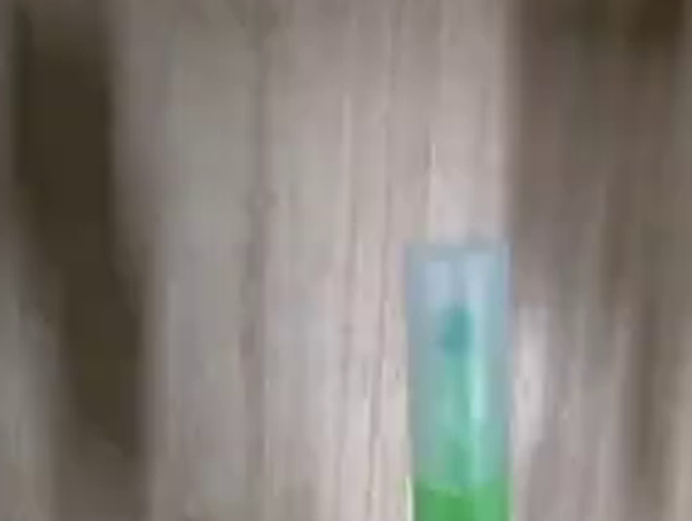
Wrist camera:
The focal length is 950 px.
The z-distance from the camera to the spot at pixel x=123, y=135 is 8.5 in.
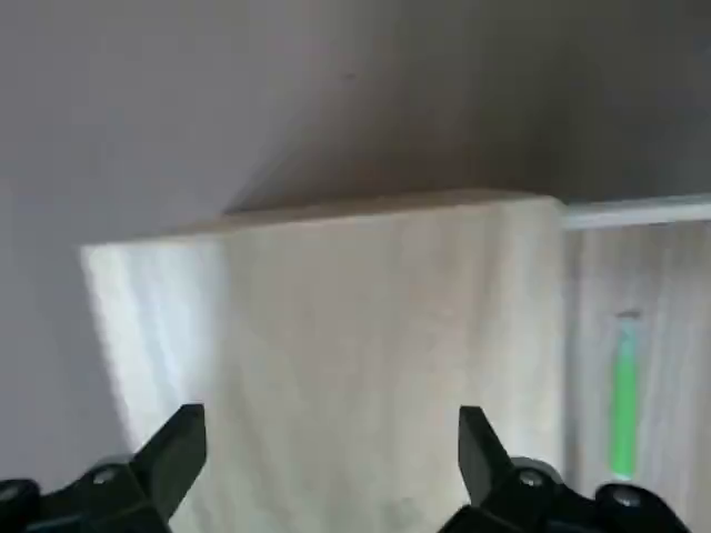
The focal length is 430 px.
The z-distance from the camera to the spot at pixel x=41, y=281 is 18.3 in.
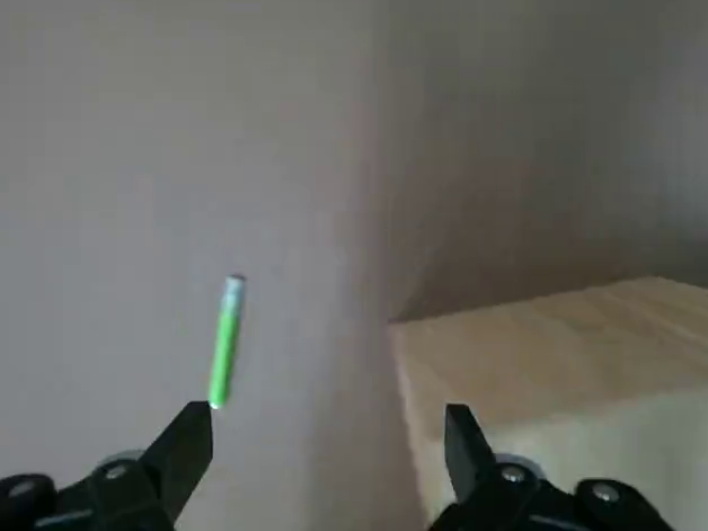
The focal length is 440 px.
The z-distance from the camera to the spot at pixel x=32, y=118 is 15.1 in.
